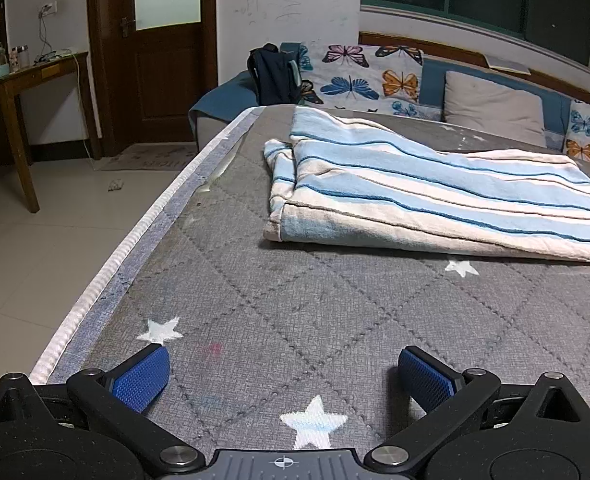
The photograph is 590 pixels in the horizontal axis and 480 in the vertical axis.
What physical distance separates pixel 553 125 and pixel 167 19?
240.7cm

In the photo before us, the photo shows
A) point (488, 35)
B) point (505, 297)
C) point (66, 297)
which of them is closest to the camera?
point (505, 297)

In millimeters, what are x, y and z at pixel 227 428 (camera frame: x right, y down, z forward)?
(-27, 75, 129)

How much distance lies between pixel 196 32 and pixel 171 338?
7.580 feet

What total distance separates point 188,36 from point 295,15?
0.735 meters

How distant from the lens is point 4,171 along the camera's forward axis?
2.134 m

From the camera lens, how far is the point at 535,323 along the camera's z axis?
17.6cm

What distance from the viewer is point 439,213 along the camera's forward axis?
23.9 cm

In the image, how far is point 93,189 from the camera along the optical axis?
178.8 centimetres

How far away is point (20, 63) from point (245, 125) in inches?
89.27

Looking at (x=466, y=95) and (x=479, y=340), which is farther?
(x=466, y=95)

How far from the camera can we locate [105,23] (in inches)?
69.00

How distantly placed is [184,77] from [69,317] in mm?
2301

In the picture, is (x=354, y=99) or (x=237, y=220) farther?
(x=354, y=99)

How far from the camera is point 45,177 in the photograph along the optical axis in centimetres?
198.1

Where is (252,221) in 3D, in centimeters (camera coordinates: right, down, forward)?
(-3.0, -1.3, 25.8)

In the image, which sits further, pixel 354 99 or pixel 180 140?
pixel 180 140

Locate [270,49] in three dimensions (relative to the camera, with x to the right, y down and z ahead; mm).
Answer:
(-86, -726, 1234)

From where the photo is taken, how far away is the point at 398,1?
2053 millimetres

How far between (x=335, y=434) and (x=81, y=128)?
8.515 ft

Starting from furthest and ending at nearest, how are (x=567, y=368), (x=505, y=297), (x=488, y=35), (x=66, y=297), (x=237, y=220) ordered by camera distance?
(x=488, y=35)
(x=66, y=297)
(x=237, y=220)
(x=505, y=297)
(x=567, y=368)

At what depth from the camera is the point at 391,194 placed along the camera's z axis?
0.243 metres

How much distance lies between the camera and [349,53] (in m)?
1.549
